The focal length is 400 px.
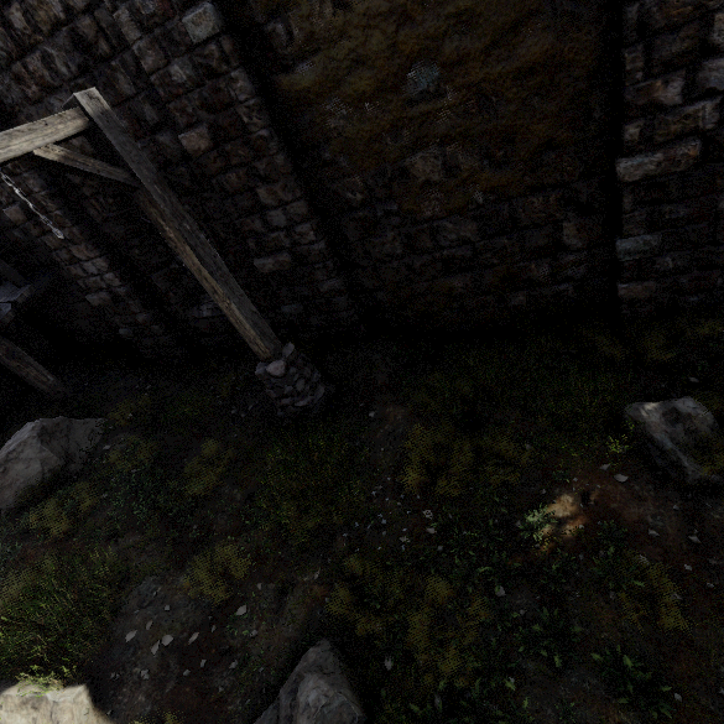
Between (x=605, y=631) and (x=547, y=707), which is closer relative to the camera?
(x=547, y=707)

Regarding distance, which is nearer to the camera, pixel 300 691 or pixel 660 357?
pixel 300 691

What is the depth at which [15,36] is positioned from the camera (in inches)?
225

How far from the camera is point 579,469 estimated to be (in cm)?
464

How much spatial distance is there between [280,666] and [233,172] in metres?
6.24

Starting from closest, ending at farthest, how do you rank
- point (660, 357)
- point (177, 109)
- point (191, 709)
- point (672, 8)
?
1. point (672, 8)
2. point (191, 709)
3. point (660, 357)
4. point (177, 109)

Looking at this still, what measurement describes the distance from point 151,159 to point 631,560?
326 inches

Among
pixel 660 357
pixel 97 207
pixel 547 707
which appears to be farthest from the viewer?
pixel 97 207

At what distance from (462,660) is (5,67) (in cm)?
980

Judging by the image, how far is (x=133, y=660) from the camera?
171 inches

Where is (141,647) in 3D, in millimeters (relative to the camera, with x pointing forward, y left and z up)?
(4429, 2447, -3186)

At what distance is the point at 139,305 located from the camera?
28.0 ft

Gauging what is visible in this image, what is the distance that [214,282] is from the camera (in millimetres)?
5138

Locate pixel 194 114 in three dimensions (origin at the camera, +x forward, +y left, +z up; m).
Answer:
(5.40, 2.24, 3.33)

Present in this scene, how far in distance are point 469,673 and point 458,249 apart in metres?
5.12

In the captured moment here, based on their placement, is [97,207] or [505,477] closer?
[505,477]

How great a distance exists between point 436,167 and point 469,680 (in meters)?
5.68

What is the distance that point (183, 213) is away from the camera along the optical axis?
4.82 meters

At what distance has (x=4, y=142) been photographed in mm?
3438

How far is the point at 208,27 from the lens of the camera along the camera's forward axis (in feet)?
15.3

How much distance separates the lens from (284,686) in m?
3.79

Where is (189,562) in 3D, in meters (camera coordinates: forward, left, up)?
(5.24, 2.26, -2.64)

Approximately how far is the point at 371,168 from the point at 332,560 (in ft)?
16.7
